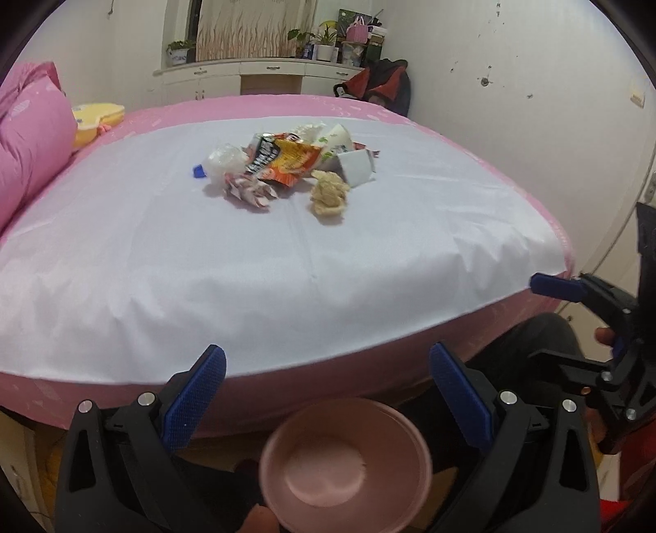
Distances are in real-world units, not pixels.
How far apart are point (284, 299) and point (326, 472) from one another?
0.499 m

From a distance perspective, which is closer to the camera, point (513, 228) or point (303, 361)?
point (303, 361)

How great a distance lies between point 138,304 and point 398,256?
284 mm

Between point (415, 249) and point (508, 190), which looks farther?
point (508, 190)

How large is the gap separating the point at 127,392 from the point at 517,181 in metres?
1.746

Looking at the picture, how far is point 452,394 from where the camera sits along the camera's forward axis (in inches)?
3.44

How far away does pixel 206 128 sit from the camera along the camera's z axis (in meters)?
0.579

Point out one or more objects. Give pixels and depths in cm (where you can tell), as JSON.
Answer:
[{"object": "crumpled tissue wad", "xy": [328, 196], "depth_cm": 28.5}, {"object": "orange snack bag", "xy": [287, 160], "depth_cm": 33.1}, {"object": "white carton", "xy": [356, 166], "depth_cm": 35.7}, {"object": "pink bin", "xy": [347, 459], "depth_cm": 48.8}, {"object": "clear plastic wad", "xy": [224, 160]}, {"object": "bed", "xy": [287, 107], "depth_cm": 85.5}]

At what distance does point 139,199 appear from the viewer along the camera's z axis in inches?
11.73

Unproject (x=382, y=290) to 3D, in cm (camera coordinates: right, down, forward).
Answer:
(5.9, 1.6, 26.1)

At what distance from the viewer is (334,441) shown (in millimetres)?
518

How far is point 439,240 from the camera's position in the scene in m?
0.305

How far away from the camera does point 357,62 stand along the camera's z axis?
2031mm

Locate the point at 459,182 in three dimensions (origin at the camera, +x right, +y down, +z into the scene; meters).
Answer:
(0.286, -0.200, 0.463)

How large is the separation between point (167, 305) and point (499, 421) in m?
0.260

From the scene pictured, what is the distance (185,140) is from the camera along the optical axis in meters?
0.504

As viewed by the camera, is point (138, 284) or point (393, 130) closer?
point (138, 284)

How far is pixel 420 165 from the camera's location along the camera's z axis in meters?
0.501
